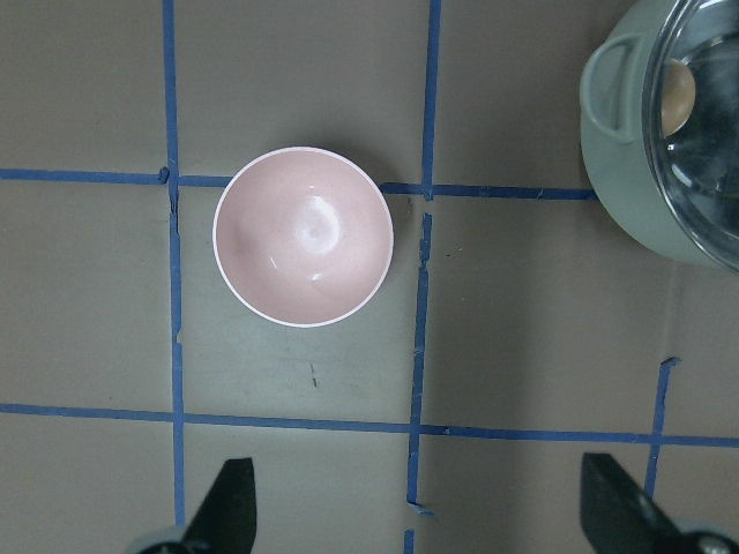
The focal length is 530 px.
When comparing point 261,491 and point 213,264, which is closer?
point 213,264

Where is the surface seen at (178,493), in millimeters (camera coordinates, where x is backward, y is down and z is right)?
(-557, 228, -205)

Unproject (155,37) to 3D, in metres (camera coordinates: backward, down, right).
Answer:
(-0.482, -0.216, -0.198)

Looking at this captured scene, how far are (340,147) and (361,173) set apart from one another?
7.6cm

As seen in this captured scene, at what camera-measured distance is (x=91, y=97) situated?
49.2 cm

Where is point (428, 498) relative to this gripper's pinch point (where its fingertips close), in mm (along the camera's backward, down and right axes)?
(-388, 170, 44)

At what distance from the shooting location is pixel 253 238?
48.8 cm

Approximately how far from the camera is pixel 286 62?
48.2cm

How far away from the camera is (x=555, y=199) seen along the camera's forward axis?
0.495 meters

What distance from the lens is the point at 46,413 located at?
0.547m

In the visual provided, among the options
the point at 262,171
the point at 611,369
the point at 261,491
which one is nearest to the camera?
the point at 262,171

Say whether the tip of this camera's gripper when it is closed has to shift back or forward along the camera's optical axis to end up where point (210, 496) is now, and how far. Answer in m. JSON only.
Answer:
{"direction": "back", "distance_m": 0.037}

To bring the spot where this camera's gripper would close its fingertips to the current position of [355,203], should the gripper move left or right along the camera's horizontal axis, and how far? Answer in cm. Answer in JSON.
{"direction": "left", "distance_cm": 2.9}

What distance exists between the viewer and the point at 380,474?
1.792ft

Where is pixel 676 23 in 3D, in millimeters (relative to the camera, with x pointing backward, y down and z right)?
(-343, -163, 195)

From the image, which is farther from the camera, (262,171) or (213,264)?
(213,264)

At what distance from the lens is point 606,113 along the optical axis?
380 millimetres

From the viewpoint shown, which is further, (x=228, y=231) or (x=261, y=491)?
(x=261, y=491)

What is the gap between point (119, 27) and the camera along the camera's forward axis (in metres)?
0.481

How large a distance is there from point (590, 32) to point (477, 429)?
15.13 inches

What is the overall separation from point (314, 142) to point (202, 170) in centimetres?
10.9

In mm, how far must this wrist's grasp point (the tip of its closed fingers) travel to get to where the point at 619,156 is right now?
323

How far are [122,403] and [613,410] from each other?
1.614 feet

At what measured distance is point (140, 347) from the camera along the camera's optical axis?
1.744 ft

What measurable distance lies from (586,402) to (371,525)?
25.4 cm

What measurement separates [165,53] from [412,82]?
0.740 ft

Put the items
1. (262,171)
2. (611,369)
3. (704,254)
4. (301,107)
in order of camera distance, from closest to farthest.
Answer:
(704,254) < (262,171) < (301,107) < (611,369)
